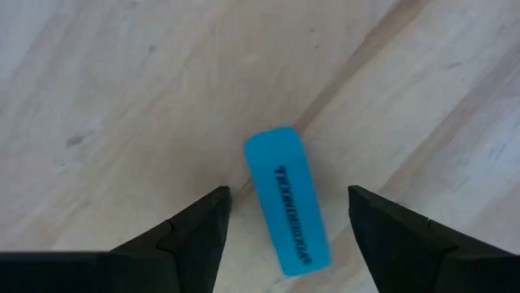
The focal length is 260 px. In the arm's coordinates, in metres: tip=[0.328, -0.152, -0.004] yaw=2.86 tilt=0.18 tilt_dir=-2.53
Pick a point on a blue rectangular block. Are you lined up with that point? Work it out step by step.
Blue rectangular block: at (289, 203)
Spot straight below the gripper: (286, 194)
Offset right in the picture ~ 0.001 m
Offset up in the picture ~ -0.004 m
Picture right, in the arm's axes = (cos(yaw), sin(yaw)) = (cos(2.86), sin(2.86)) = (-0.961, 0.278)
Picture up, in the arm's axes = (-sin(yaw), cos(yaw)) = (-0.278, -0.961)
Move = offset right * picture right + offset up * picture up = 0.001 * (-0.961, 0.278) + (-0.004) * (-0.278, -0.961) = (0.000, 0.004) m
Goal = tip + move = (0.328, -0.152) + (0.000, 0.004) = (0.328, -0.148) m
Length of the move = sqrt(0.000**2 + 0.004**2) = 0.004 m
Lined up (within 0.02 m)? 0.004 < 0.02, so yes
